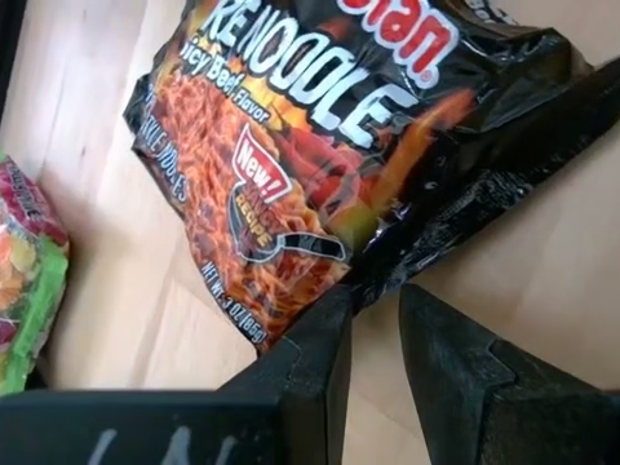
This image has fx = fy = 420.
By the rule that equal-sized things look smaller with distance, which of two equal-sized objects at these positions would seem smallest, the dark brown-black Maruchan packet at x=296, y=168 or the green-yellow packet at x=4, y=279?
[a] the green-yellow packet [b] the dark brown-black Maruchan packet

a

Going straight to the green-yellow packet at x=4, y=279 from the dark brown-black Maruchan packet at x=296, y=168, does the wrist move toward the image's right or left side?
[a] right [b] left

b

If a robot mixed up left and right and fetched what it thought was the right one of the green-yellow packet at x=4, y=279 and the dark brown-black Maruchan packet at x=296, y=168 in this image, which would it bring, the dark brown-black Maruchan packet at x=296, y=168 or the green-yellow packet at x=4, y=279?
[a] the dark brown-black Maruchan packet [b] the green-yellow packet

b

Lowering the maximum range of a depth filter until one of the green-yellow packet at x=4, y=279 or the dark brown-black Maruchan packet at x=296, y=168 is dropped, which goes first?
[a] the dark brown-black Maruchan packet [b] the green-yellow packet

b

